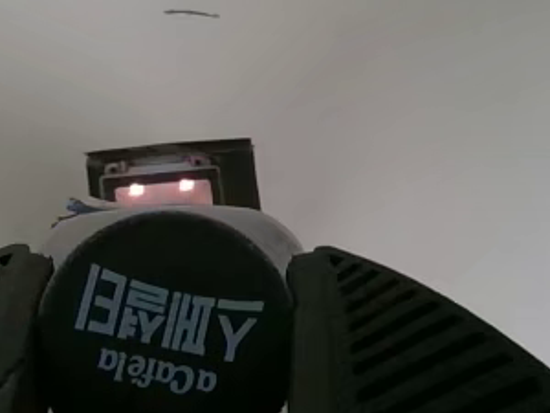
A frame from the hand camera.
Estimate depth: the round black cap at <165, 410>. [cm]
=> ~10.5cm
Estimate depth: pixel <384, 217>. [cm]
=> ~32.1cm
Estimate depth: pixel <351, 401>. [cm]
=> ~8.8cm
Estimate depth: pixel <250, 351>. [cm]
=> ~10.8cm
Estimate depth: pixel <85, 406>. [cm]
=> ~10.4cm
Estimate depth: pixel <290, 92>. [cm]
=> ~31.5cm
